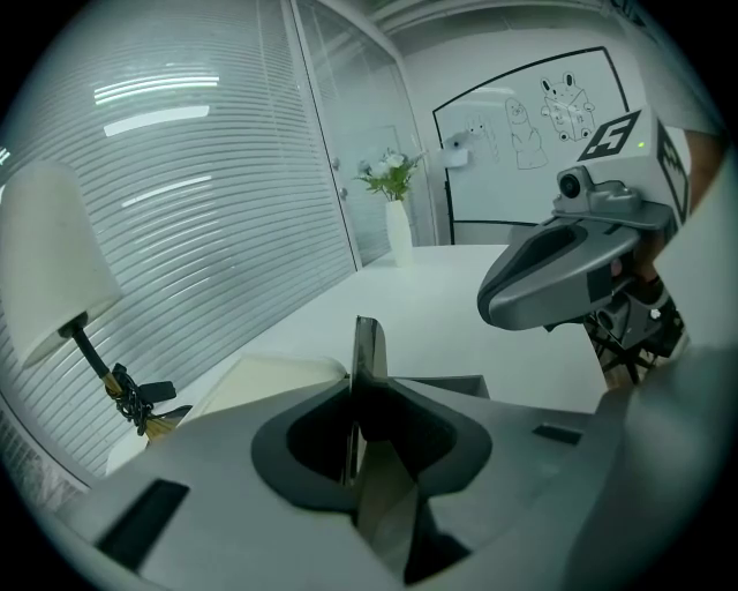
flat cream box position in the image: x=277, y=375
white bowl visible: false
